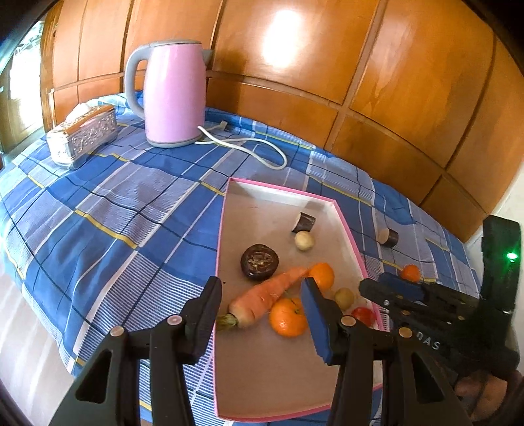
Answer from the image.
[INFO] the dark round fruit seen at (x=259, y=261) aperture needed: 4 centimeters.
